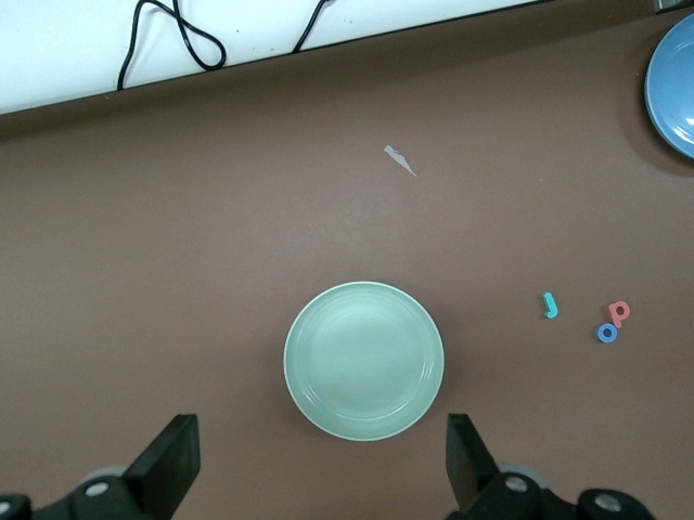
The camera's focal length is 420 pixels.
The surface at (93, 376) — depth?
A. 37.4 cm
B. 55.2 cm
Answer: B
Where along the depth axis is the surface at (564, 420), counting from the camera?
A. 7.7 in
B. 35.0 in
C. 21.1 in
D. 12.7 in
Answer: C
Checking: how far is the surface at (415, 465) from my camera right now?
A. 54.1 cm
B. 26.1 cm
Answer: A
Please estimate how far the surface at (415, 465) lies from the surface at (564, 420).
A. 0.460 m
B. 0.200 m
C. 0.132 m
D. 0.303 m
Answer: B
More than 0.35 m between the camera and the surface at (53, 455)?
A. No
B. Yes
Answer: B
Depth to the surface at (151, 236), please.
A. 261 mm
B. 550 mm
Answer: B
